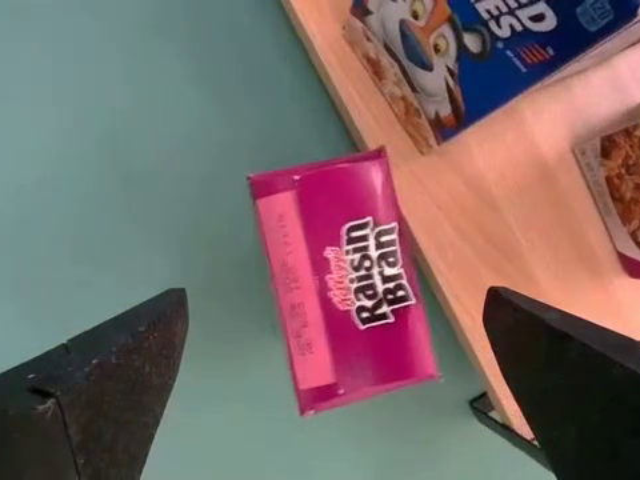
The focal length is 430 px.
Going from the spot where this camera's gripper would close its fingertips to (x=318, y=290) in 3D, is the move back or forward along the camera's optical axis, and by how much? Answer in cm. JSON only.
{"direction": "forward", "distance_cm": 2.7}

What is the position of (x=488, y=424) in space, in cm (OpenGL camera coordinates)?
(9.6, -10.5, -24.8)

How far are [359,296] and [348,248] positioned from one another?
0.016m

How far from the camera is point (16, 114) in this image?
258 millimetres

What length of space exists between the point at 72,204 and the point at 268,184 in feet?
0.592

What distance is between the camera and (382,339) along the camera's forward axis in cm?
13.7

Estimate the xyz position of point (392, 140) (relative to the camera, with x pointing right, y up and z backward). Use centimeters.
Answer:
(3.9, 5.4, -23.6)

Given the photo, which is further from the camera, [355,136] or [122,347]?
[355,136]

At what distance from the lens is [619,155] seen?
207mm

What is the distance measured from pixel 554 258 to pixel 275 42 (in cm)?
21.5

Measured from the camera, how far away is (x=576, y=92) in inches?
9.64

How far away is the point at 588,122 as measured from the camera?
0.800ft

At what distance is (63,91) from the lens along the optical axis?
264mm

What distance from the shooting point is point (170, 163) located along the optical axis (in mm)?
267

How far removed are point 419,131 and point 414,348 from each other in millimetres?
113

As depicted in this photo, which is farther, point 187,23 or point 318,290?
point 187,23

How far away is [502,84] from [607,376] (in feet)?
0.338

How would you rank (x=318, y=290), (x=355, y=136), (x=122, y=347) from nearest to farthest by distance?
(x=122, y=347) → (x=318, y=290) → (x=355, y=136)

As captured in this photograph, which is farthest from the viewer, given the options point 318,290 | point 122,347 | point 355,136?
point 355,136

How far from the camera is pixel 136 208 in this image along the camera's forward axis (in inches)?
10.29

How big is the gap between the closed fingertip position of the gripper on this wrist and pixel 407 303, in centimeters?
3.6

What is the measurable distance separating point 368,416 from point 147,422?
0.663 feet

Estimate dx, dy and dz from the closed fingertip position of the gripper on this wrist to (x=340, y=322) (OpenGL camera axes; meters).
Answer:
(-0.001, -0.007, -0.027)

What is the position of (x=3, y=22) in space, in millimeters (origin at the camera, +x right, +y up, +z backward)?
(-198, 136, -261)

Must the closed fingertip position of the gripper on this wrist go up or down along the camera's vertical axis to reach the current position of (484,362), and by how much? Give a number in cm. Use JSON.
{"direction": "down", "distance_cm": 4.5}

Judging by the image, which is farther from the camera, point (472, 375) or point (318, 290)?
point (472, 375)

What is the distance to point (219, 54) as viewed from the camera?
0.913ft
